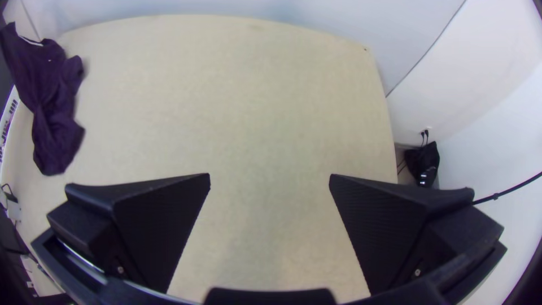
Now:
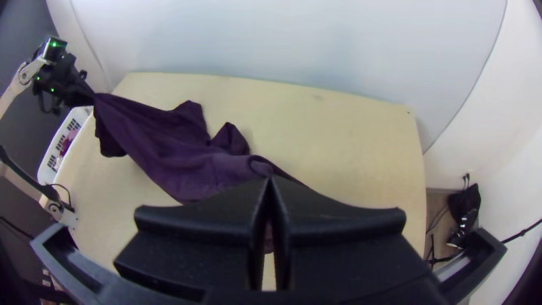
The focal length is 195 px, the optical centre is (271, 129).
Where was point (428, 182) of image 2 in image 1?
[385, 134]
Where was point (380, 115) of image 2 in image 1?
[332, 47]
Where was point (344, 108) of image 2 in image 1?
[289, 37]
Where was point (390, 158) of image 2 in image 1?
[347, 94]
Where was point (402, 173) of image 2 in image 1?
[364, 112]
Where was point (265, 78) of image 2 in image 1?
[199, 13]
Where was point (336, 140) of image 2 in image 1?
[278, 70]
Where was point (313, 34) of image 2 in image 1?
out of view
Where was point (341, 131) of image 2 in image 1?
[285, 60]
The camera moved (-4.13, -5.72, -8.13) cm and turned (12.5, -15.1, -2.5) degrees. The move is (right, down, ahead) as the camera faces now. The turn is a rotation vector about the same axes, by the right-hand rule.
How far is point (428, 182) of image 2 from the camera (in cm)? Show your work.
Same point in image 1: (385, 134)
Lens distortion: too large to triangulate
Estimated depth ~ 92.1 cm
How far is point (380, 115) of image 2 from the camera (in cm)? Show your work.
Same point in image 1: (332, 47)
Lens distortion: too large to triangulate
Estimated depth ~ 47.9 cm
